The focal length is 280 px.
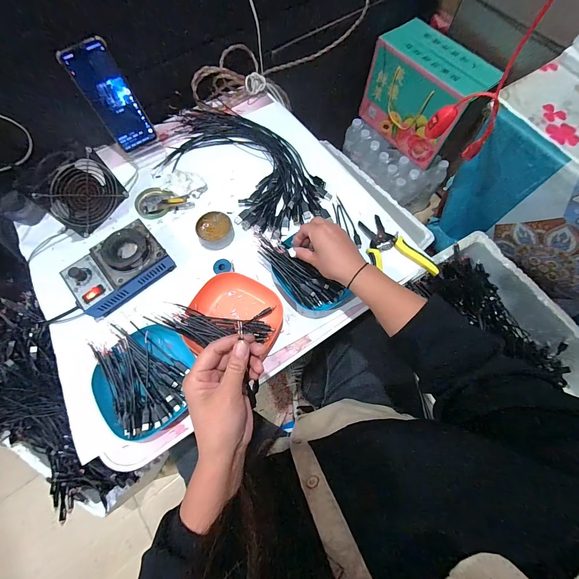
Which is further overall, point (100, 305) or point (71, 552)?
point (71, 552)

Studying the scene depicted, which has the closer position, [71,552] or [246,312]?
[246,312]

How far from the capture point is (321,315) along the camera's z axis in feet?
1.488

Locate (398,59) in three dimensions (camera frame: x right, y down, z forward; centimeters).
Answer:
(29.7, -62.7, 75.0)

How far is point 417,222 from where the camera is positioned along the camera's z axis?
2.703 ft

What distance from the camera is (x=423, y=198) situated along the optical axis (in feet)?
3.326

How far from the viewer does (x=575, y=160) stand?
524mm

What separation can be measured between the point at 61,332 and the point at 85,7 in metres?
0.534

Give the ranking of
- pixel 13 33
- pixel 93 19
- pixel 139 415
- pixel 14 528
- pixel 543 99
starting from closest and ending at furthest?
1. pixel 139 415
2. pixel 13 33
3. pixel 93 19
4. pixel 543 99
5. pixel 14 528

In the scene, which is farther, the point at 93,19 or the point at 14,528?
the point at 14,528

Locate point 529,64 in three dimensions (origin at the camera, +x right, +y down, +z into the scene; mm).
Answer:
(575, -538, 659)

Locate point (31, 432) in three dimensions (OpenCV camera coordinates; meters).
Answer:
(-0.606, 0.335, 0.646)

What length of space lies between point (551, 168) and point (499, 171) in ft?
0.328

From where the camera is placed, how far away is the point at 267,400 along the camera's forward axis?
0.866m

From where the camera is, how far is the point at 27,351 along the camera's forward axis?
0.644 metres

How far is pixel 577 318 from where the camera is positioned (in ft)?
2.266

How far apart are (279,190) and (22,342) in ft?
2.304

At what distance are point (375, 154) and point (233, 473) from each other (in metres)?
1.008

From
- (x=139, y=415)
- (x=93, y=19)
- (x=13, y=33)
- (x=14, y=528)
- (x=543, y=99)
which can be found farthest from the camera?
(x=14, y=528)

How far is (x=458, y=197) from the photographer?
2.466 ft

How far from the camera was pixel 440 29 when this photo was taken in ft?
2.649

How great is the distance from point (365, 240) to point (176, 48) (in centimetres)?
54.0

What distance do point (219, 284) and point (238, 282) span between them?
31mm
